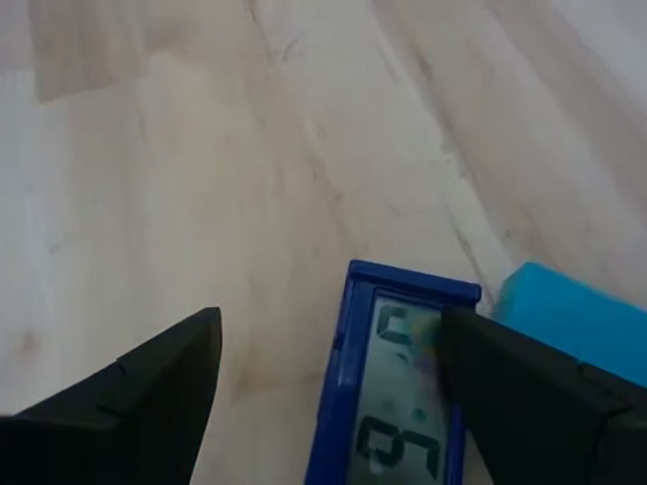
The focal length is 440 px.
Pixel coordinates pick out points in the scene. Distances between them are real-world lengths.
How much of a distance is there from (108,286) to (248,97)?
0.07m

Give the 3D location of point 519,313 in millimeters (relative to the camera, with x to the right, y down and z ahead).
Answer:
(45, 17, 104)

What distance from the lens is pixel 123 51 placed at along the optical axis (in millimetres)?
152

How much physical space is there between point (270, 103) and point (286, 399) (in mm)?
93

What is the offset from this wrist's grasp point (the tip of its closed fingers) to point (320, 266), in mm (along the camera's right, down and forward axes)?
(-4, -14, 13)

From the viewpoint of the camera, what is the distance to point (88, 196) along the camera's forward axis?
12.9 cm

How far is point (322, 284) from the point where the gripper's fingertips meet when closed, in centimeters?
1.4

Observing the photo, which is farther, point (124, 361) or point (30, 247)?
point (30, 247)

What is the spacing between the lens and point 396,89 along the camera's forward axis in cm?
14.8

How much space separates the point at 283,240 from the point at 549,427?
0.258ft

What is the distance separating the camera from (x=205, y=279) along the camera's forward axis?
4.74 inches

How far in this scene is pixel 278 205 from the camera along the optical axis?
0.13m

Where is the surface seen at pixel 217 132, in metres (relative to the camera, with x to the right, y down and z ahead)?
(-0.034, -0.036, 0.139)

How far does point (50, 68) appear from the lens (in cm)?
14.8

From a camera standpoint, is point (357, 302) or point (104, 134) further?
point (104, 134)

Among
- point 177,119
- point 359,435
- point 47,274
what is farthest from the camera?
point 177,119

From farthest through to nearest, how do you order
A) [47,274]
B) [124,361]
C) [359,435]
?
[47,274] > [359,435] > [124,361]

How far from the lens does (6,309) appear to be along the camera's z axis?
0.376 ft

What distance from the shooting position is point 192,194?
131 millimetres

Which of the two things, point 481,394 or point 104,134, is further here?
point 104,134

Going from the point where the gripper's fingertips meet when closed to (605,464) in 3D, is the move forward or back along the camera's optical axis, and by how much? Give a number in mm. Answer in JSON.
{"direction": "back", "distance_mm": 50}

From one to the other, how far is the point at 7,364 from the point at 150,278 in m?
0.04

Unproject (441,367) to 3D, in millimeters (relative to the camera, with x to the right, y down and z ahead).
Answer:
(27, 29, 103)

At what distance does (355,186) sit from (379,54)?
54 mm

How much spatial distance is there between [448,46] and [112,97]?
0.12 m

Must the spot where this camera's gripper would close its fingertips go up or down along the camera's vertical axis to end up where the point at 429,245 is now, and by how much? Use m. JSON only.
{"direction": "up", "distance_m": 0.019}

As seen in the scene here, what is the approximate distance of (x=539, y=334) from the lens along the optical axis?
103mm
